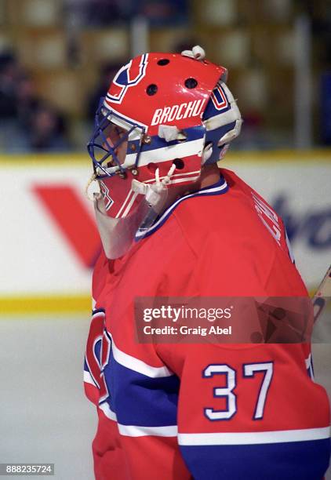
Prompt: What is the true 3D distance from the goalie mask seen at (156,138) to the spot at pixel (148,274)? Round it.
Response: 0.3 meters

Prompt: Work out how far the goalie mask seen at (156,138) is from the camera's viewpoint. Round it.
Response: 2.1 meters

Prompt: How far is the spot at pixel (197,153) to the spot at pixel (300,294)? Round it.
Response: 0.3 meters

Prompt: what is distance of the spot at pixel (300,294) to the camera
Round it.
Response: 2.0 meters

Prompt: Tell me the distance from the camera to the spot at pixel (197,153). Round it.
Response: 2.1 meters

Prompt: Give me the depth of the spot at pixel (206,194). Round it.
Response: 2.0 meters

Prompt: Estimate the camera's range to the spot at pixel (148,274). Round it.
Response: 1.9 meters

